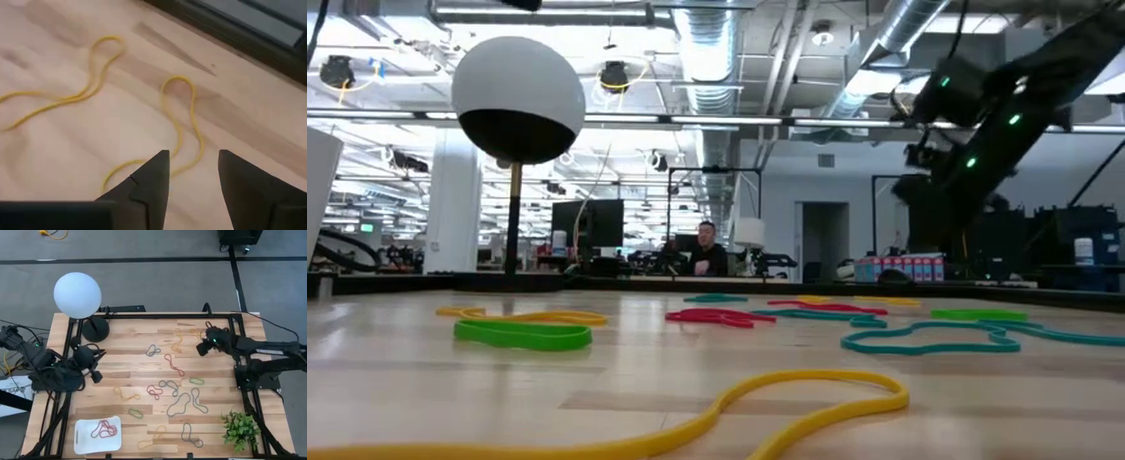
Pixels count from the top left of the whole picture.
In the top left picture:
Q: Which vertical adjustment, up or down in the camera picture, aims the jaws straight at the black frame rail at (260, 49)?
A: Up.
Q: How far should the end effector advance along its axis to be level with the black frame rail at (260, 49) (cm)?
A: 15 cm.
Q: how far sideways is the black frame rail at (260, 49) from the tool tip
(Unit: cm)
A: Right by 8 cm.
